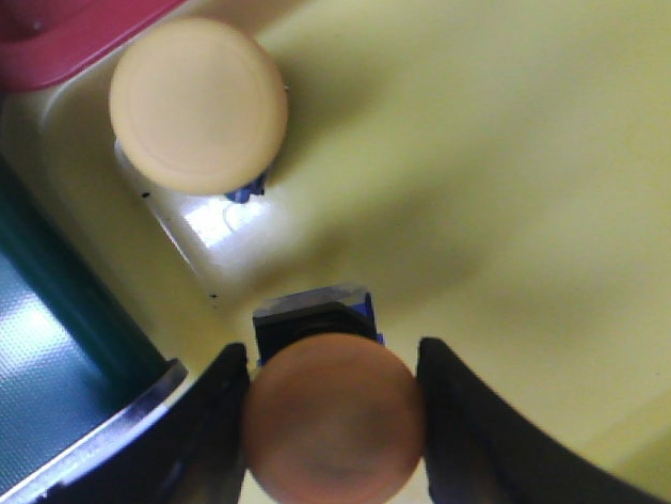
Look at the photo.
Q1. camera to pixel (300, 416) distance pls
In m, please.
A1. Around 0.096 metres.

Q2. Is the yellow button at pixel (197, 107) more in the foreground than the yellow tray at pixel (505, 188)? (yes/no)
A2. yes

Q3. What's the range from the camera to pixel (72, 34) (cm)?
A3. About 15.6 centimetres.

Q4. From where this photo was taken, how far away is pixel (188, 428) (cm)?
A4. 8.0 centimetres, roughly.

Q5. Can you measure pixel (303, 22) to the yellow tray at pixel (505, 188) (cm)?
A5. Looks like 9.8 centimetres.

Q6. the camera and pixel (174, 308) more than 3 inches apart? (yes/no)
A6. yes

